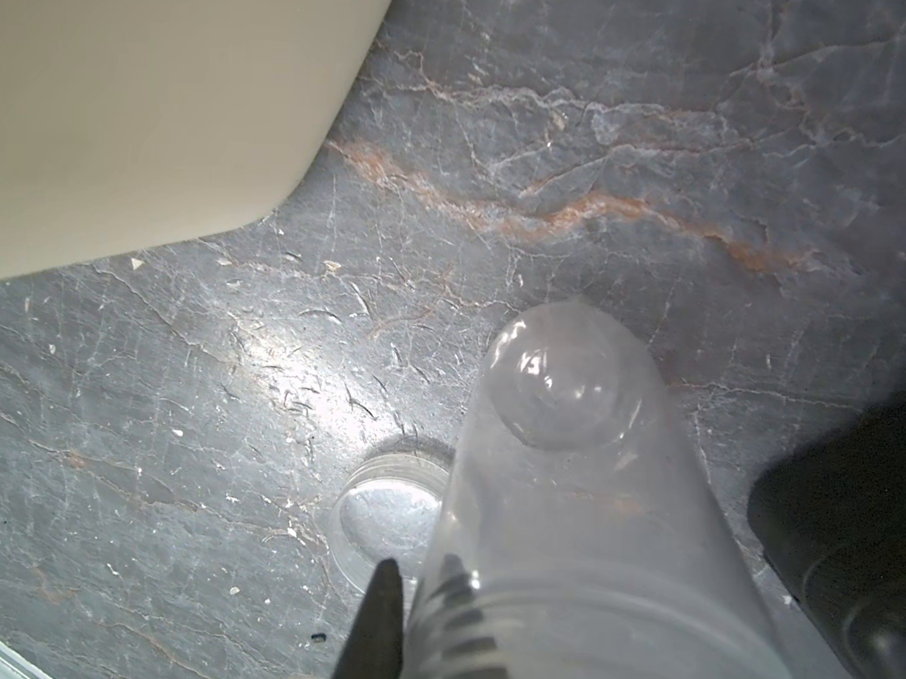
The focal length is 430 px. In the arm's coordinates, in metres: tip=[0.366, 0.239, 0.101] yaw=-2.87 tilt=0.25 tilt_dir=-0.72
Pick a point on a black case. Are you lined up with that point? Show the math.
Black case: pixel (894, 522)
Spot straight below the gripper: (454, 423)
Gap right in the image ≈ 0.126 m
Gap up in the image ≈ 0.001 m
Image right, in the arm's axes = (cos(yaw), sin(yaw)) = (cos(-2.87), sin(-2.87)) = (-0.963, -0.268)
Image up, in the arm's axes = (-sin(yaw), cos(yaw)) = (0.268, -0.963)
Move = gap right × image right + gap up × image up = 0.126 × (-0.963, -0.268) + 0.001 × (0.268, -0.963) = (-0.121, -0.035) m
Target = tip + move = (0.366, 0.239) + (-0.121, -0.035) = (0.245, 0.204) m
Length of the move = √((-0.121)² + (-0.035)²) = 0.126 m
Lined up (within 0.02 m)? 0.126 ≥ 0.02, so no
